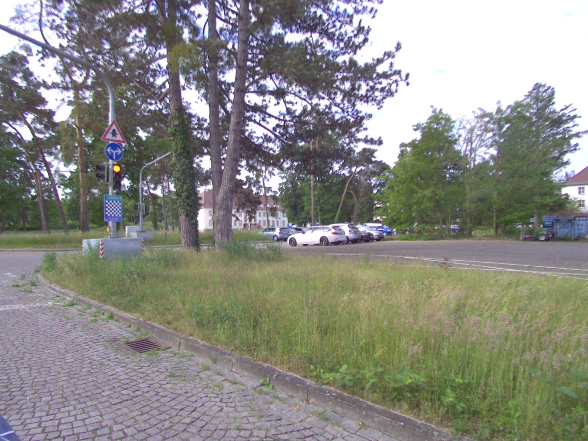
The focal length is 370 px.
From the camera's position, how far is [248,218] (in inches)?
1697

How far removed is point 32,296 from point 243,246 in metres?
5.97

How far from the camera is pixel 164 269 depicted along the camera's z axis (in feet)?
33.2

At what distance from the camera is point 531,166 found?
28.1m

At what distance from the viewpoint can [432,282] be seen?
7.17 metres

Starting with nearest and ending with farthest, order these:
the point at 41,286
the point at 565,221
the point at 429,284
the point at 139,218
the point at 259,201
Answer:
the point at 429,284
the point at 41,286
the point at 565,221
the point at 139,218
the point at 259,201

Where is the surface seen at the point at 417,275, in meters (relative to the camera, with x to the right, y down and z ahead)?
(2.39, 1.04, 7.36)

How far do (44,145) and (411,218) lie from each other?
116 ft

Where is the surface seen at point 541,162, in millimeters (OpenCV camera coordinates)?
(16652, -3827, 26077)

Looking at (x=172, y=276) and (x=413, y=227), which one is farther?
(x=413, y=227)

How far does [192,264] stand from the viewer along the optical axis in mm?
11326

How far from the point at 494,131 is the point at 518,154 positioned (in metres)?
3.24

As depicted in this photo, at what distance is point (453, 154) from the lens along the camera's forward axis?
28338 mm

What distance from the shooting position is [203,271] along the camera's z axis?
9560mm

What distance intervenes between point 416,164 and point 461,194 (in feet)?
17.2

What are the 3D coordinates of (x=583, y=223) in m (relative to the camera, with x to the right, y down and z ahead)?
(19.66, 0.18, 26.52)

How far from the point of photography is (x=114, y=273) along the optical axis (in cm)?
803

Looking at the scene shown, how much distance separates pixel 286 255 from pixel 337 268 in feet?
9.95

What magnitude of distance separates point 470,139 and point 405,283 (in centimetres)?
2457

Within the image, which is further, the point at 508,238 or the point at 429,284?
the point at 508,238

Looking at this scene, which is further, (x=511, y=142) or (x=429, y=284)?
(x=511, y=142)

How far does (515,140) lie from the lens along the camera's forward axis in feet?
98.0

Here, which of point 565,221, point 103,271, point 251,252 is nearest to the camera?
point 103,271
